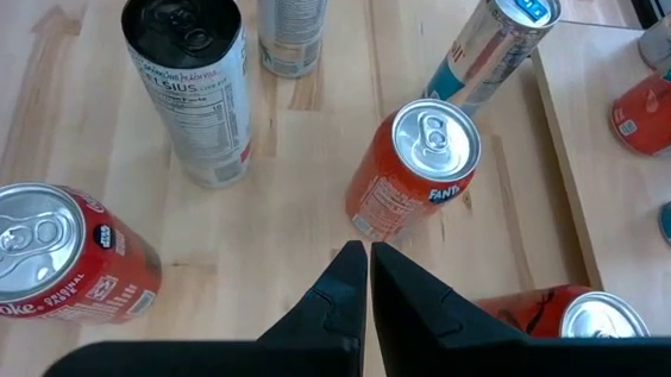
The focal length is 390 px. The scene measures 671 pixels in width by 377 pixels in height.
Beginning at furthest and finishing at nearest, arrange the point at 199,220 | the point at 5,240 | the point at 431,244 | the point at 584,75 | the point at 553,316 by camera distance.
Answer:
the point at 584,75 → the point at 431,244 → the point at 199,220 → the point at 553,316 → the point at 5,240

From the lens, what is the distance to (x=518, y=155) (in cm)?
37.7

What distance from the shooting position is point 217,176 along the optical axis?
0.960 ft

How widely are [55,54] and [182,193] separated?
0.175m

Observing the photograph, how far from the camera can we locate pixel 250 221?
312 mm

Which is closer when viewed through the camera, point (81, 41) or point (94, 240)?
point (94, 240)

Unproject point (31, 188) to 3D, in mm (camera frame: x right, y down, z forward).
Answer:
(-142, 0, 179)

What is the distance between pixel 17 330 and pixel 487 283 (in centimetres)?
35.1

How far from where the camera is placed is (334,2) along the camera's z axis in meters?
0.411

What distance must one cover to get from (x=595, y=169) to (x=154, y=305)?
37.4cm

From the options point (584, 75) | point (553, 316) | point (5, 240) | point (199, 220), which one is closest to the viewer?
point (5, 240)

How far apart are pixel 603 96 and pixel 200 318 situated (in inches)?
15.93

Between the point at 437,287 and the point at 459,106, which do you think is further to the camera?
the point at 459,106

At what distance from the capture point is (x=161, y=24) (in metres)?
0.183

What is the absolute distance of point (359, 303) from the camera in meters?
0.070

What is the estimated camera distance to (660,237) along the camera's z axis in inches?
12.37

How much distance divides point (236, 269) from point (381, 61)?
0.808 ft

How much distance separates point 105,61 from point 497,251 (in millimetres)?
386

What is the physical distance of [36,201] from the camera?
0.583 feet

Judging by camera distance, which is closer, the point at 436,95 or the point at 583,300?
the point at 583,300

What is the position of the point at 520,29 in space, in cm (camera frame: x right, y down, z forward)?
(12.4, -10.7, 25.7)

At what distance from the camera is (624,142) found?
33.8 cm

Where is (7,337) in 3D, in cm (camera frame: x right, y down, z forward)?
(-21.9, 10.0, 25.6)
